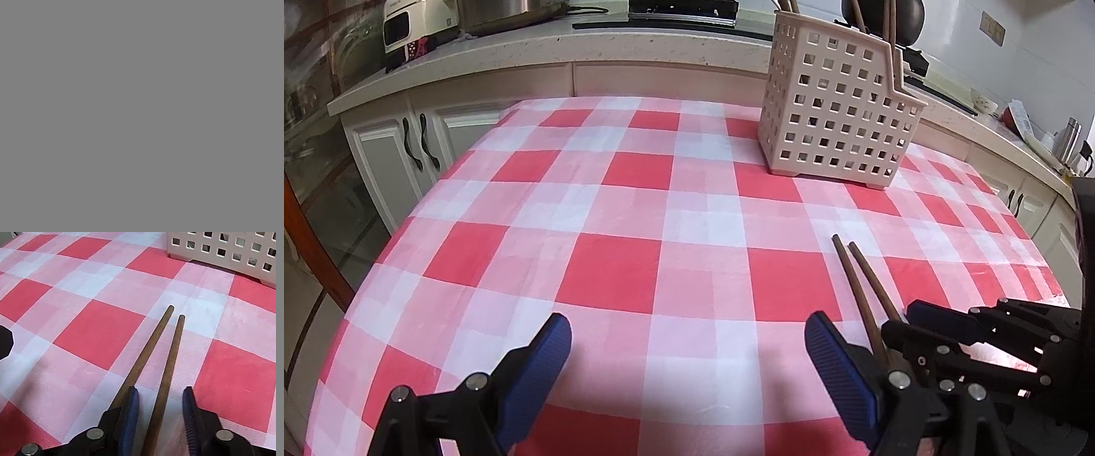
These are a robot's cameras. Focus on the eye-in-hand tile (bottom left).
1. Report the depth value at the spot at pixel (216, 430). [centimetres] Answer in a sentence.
The distance between the lens and the spot at pixel (216, 430) is 8 centimetres.
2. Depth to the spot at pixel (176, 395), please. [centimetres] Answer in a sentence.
The spot at pixel (176, 395) appears at a camera distance of 13 centimetres.
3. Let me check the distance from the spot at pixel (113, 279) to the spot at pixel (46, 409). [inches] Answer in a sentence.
distance from the spot at pixel (113, 279) to the spot at pixel (46, 409) is roughly 5 inches
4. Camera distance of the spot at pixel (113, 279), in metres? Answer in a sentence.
The spot at pixel (113, 279) sits 0.21 metres from the camera.
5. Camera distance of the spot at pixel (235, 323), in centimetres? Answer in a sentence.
In this image, the depth of the spot at pixel (235, 323) is roughly 16 centimetres.
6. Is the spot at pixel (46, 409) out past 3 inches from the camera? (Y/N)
Y.
